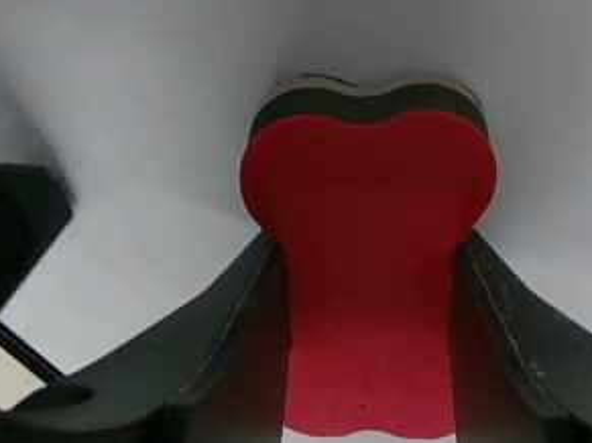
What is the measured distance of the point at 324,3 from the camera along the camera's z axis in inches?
5.12

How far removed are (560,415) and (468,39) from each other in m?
0.078

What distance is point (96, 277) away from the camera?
6.93 inches

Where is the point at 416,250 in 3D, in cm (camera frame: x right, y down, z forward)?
(1.9, 0.5, 12.7)

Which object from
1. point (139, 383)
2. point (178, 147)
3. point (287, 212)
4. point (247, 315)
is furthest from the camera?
point (178, 147)

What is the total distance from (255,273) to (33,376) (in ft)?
0.334

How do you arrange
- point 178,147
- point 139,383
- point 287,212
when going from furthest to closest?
point 178,147 > point 287,212 > point 139,383

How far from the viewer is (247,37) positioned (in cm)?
13.7

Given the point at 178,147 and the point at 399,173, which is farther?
the point at 178,147

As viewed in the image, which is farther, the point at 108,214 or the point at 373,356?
the point at 108,214

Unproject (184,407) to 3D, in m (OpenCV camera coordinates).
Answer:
(-0.010, 0.016, 0.072)

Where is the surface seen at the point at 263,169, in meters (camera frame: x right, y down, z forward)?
(-0.005, -0.008, 0.124)

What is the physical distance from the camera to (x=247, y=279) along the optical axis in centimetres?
11.6

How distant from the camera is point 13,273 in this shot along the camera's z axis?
0.469ft

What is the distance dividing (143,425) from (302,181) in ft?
0.216

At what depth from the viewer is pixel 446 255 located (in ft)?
0.417

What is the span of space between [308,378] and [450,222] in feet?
0.136

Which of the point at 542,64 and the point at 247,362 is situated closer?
the point at 247,362

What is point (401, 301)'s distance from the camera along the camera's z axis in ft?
0.438

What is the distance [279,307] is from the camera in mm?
125

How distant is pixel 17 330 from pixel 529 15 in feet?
0.441

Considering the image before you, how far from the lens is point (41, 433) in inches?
1.75

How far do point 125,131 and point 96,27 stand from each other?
2.1 centimetres
